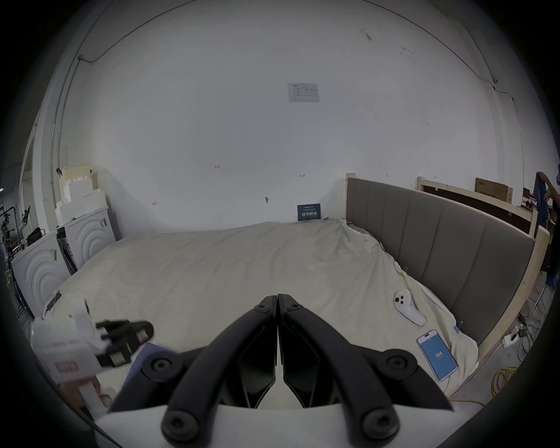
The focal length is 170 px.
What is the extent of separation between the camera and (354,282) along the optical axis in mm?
517

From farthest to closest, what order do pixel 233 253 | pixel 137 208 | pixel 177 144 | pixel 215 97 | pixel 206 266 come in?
1. pixel 137 208
2. pixel 177 144
3. pixel 215 97
4. pixel 233 253
5. pixel 206 266

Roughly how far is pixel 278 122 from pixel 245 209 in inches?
27.00

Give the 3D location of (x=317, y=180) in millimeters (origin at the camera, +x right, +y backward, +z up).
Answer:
(277, -1180, 322)

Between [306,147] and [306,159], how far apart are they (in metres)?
0.093

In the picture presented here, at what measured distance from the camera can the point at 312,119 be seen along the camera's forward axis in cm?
103.1

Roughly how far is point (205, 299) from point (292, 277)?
12.89 inches

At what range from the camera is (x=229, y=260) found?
2.428 feet

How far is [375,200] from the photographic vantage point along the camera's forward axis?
0.740 m

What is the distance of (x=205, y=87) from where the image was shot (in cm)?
88.9

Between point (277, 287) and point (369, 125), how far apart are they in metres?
1.335

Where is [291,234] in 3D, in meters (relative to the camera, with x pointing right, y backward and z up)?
(0.064, -0.973, -0.061)

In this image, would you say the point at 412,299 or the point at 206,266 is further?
the point at 206,266

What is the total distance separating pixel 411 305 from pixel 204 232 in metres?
1.256

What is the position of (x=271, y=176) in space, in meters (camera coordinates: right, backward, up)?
(-0.064, -1.155, 0.348)

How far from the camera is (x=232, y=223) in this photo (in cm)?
124.9

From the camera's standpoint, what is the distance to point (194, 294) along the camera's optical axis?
0.520 metres

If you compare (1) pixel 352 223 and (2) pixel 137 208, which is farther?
(2) pixel 137 208

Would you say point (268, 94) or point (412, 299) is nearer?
point (412, 299)

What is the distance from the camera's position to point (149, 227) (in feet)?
4.008

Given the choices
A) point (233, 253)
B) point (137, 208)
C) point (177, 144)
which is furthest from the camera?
point (137, 208)

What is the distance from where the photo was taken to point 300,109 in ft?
3.294

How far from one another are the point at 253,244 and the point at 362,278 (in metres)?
0.580
